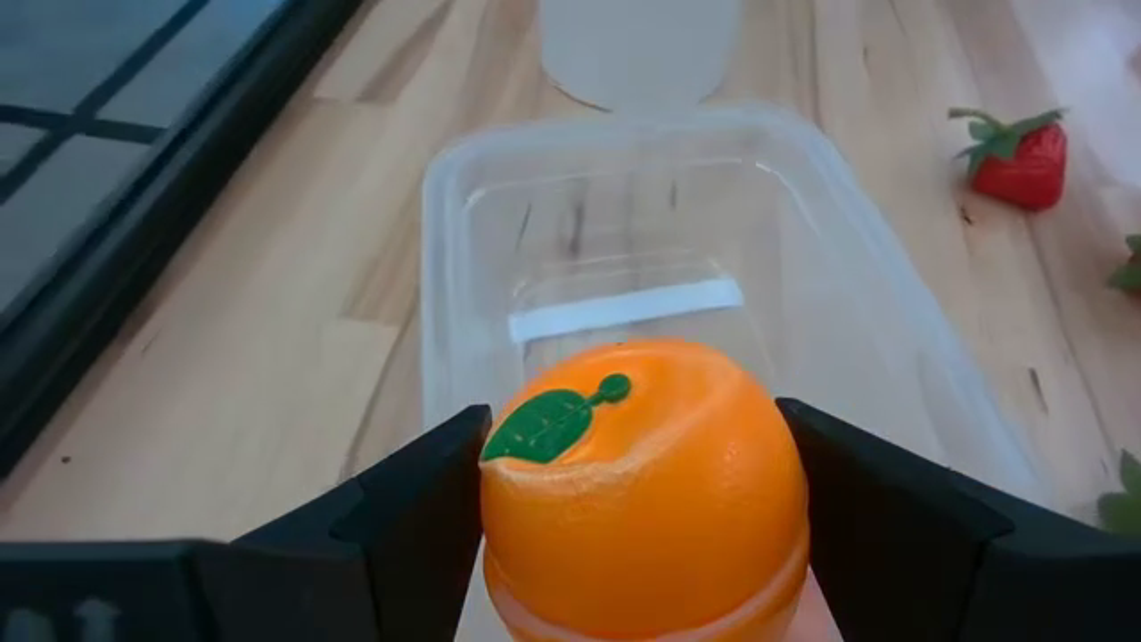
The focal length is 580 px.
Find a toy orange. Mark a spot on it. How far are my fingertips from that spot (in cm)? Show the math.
Where the fingertips would meet: at (630, 428), depth ~ 11.0 cm
Toy orange: at (648, 496), depth ~ 7.2 cm
Ahead = object depth - fingertip depth = 7.2 - 11.0 = -3.8 cm
Right of the fingertips ~ -0.1 cm
Down from the fingertips ~ 0.2 cm
Distance = sqrt(ahead**2 + right**2 + down**2) = sqrt((-3.8)**2 + (-0.1)**2 + 0.2**2) = 3.8 cm
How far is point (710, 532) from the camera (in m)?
0.072
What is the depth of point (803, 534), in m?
0.084
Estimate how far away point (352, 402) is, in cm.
18.1
